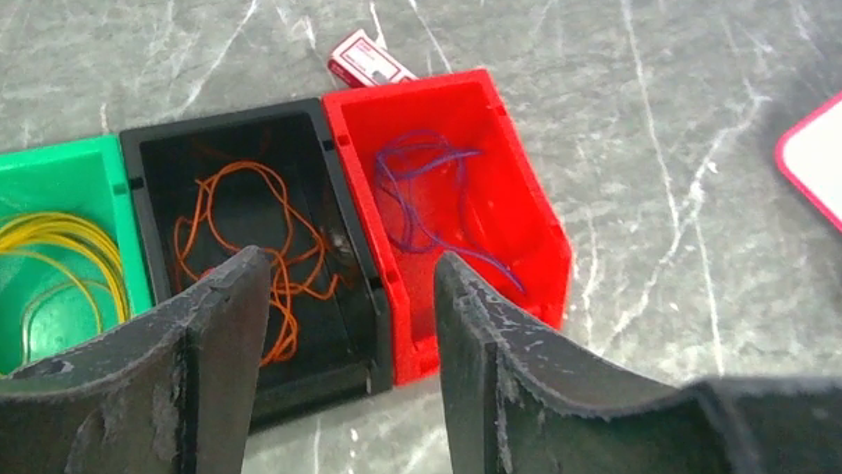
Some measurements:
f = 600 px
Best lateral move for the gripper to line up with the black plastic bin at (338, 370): left.
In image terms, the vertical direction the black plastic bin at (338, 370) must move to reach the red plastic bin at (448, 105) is up.
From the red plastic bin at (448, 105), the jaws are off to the left as seen in the photo.
